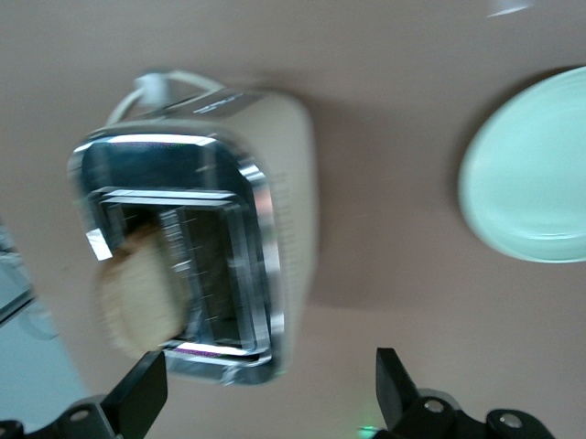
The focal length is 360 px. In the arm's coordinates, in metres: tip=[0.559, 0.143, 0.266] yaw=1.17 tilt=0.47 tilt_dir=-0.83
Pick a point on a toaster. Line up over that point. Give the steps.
Toaster: pixel (198, 242)
Spot straight below the gripper: (336, 160)
Error right in the image ≈ -0.090 m
Error up in the image ≈ -0.013 m
Image right, in the arm's axes = (cos(yaw), sin(yaw)) = (cos(1.17), sin(1.17)) = (0.390, 0.921)
Image up, in the arm's axes = (-sin(yaw), cos(yaw)) = (-0.921, 0.390)
Move = error right × image right + error up × image up = -0.090 × (0.390, 0.921) + (-0.013) × (-0.921, 0.390) = (-0.023, -0.088) m
Goal = tip + move = (0.559, 0.143) + (-0.023, -0.088) = (0.536, 0.055) m
Distance to move = √((-0.023)² + (-0.088)²) = 0.091 m
Lined up to begin with (within 0.02 m)? 0.091 ≥ 0.02, so no
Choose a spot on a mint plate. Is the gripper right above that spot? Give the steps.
Mint plate: pixel (536, 169)
Spot straight below the gripper: (336, 160)
Error right in the image ≈ 0.202 m
Error up in the image ≈ 0.005 m, ignoring height (the point only appears below the landing spot because of the viewpoint)
Image right, in the arm's axes = (cos(yaw), sin(yaw)) = (cos(1.17), sin(1.17)) = (0.390, 0.921)
Image up, in the arm's axes = (-sin(yaw), cos(yaw)) = (-0.921, 0.390)
Move = error right × image right + error up × image up = 0.202 × (0.390, 0.921) + 0.005 × (-0.921, 0.390) = (0.074, 0.188) m
Goal = tip + move = (0.559, 0.143) + (0.074, 0.188) = (0.633, 0.331) m
Distance to move = √(0.074² + 0.188²) = 0.202 m
Lined up (within 0.02 m)? 0.202 ≥ 0.02, so no
